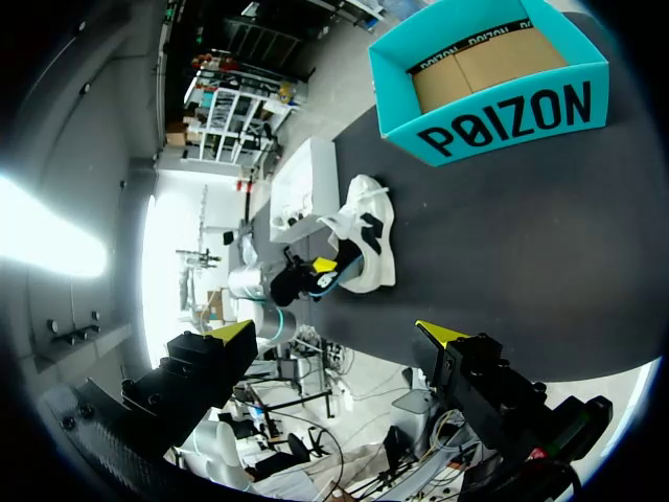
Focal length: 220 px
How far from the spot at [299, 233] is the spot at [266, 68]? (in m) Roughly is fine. 3.5
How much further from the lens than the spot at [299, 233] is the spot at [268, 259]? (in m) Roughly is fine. 0.4
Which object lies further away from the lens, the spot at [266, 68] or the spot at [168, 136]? spot at [168, 136]
